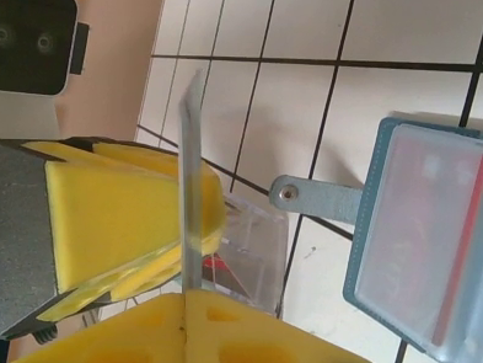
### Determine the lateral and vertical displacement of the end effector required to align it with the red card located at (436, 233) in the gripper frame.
Right by 4.6 in; down by 2.5 in

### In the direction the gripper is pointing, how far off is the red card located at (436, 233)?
4.3 in

